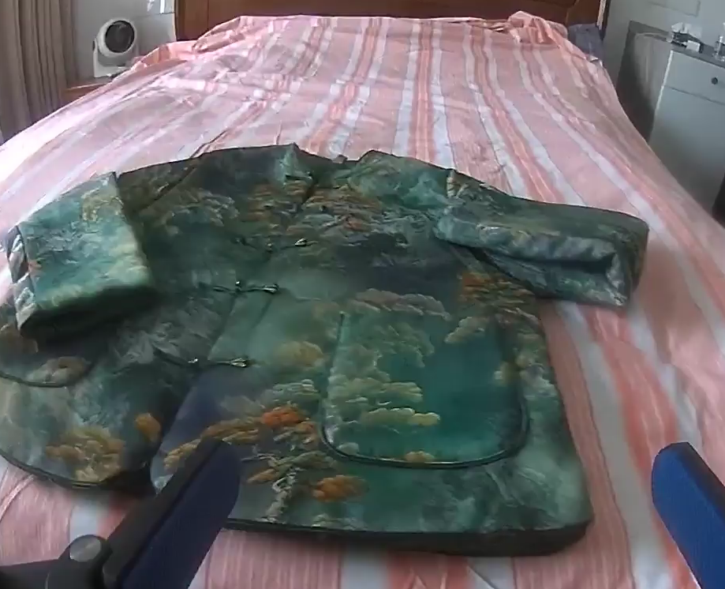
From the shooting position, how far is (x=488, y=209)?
516 millimetres

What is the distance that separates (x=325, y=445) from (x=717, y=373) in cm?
37.6

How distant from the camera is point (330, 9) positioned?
1695 millimetres

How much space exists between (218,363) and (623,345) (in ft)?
1.207

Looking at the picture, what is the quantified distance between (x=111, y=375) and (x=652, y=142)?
1884mm

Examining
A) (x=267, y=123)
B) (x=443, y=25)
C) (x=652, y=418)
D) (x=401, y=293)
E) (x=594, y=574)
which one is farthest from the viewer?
(x=443, y=25)

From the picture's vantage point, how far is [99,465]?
274 millimetres

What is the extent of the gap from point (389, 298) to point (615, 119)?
116.8 cm

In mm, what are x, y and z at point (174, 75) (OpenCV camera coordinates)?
(-596, -662, 1298)

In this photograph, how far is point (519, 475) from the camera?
10.83 inches

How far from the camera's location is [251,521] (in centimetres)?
25.1

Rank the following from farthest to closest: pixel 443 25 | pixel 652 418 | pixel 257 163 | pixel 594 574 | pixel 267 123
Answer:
pixel 443 25
pixel 267 123
pixel 257 163
pixel 652 418
pixel 594 574

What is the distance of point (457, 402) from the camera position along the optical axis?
12.93 inches

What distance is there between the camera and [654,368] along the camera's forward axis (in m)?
0.388

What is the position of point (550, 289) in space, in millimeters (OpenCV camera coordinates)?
(193, -6, 473)

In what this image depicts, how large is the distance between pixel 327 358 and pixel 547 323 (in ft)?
0.731

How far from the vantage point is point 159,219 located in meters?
0.542

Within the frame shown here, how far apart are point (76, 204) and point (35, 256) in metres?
0.098

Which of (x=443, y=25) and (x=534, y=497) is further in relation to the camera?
(x=443, y=25)

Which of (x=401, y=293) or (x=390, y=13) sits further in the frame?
(x=390, y=13)

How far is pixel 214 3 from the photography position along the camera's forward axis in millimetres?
1733

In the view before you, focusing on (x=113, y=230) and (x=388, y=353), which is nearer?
(x=388, y=353)

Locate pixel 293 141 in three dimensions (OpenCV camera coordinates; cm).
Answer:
(-12.9, -27.2, 83.3)
